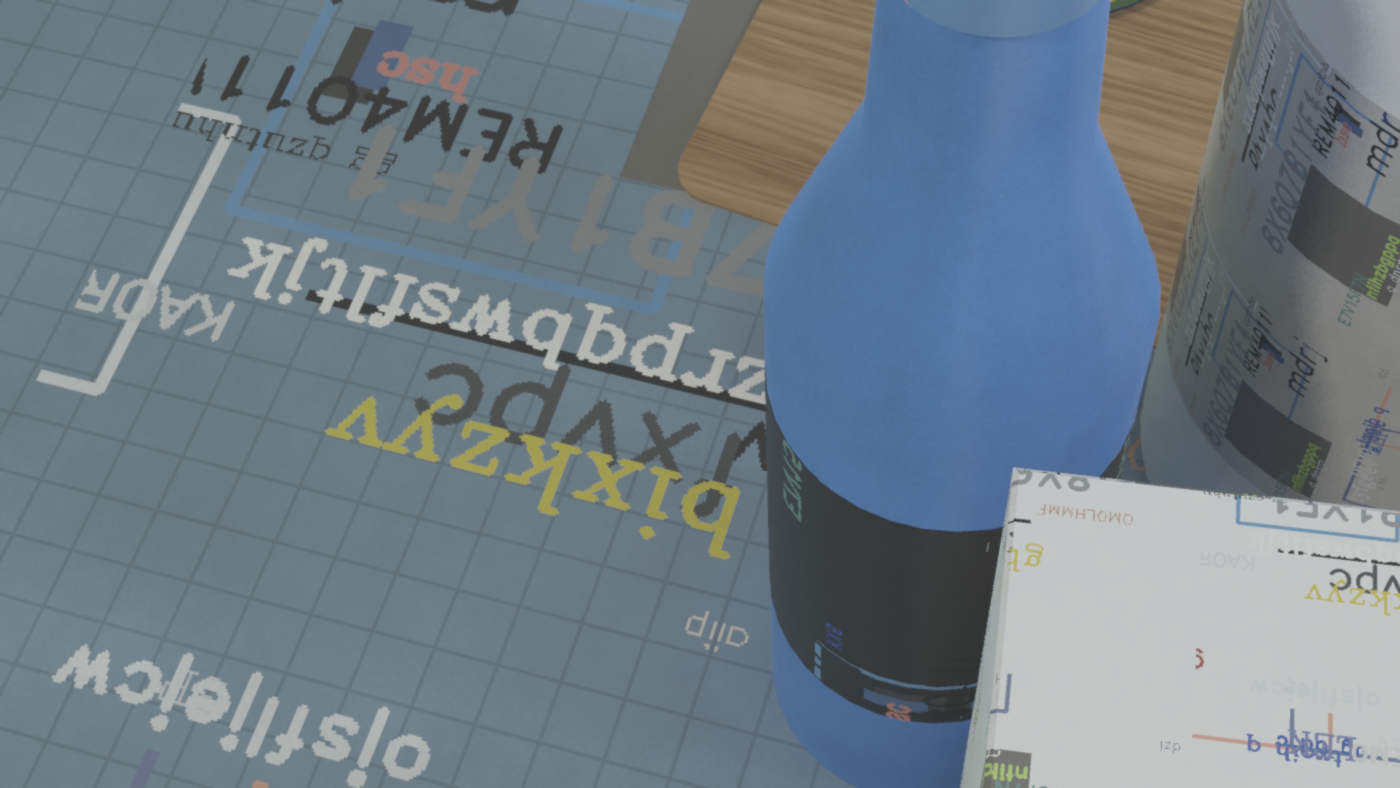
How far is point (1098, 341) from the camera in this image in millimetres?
327

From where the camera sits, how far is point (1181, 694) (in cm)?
28.0

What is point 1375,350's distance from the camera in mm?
382

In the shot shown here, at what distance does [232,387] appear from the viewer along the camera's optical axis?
1.659 ft

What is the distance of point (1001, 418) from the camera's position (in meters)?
0.327

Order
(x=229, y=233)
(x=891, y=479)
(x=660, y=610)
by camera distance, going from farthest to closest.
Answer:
(x=229, y=233), (x=660, y=610), (x=891, y=479)

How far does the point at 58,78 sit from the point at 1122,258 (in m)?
0.318

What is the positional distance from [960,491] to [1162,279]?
0.608ft

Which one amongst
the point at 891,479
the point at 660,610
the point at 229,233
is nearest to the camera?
the point at 891,479

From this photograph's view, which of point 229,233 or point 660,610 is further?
point 229,233

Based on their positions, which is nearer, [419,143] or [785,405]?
[785,405]

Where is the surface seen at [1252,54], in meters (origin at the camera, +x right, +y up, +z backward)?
(0.089, 0.055, -0.370)

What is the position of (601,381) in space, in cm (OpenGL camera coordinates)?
(-2.2, 0.3, -50.3)

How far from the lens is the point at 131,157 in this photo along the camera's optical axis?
54.0 cm

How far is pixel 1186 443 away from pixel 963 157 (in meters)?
0.175

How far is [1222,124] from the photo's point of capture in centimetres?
39.4

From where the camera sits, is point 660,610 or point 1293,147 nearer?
point 1293,147

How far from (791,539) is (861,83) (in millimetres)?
185

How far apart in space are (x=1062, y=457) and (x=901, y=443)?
0.083ft

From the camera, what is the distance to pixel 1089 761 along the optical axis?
0.276 meters

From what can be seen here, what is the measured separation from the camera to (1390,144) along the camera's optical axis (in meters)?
0.343

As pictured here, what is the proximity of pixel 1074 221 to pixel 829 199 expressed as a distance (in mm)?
35

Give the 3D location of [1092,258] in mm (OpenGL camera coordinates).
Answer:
(54, 19, -318)
